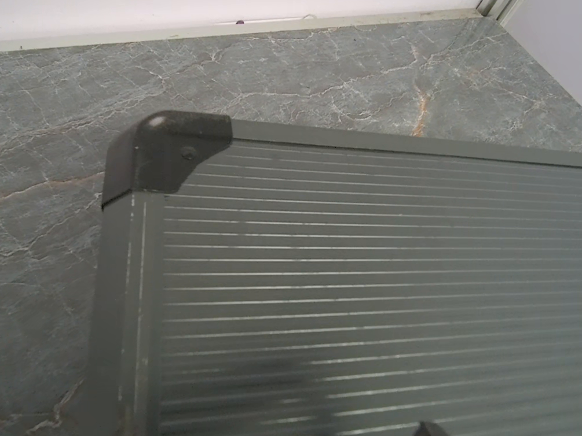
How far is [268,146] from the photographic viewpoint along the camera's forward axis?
0.163 meters

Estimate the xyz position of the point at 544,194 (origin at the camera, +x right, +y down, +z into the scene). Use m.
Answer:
(0.124, -0.011, 0.201)

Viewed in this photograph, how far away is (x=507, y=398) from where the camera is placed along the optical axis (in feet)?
0.459

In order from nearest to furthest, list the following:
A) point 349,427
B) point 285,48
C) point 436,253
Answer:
point 349,427, point 436,253, point 285,48

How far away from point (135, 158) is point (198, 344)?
6.6 cm

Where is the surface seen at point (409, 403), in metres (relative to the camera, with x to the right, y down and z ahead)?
(0.039, 0.058, 0.131)

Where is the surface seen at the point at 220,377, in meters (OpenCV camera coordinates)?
(-0.022, 0.046, 0.116)

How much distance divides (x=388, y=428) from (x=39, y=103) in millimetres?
291

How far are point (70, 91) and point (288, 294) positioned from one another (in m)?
0.247

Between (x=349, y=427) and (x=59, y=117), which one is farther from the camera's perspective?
(x=59, y=117)

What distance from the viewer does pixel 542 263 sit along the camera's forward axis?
0.175m

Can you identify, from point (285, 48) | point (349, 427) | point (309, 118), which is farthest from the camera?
point (285, 48)

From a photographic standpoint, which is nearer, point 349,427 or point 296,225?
point 349,427

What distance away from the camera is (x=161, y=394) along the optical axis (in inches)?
4.26

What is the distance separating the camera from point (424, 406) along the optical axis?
0.431 ft

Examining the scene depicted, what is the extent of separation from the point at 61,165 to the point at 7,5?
146 mm

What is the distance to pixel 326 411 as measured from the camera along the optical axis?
0.121 meters

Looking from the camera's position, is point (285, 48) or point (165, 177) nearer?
point (165, 177)

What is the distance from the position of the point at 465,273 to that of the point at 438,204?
0.031 metres

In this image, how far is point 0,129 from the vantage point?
249 millimetres

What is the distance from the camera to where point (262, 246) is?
14.0 cm

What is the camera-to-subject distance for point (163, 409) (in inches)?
4.21
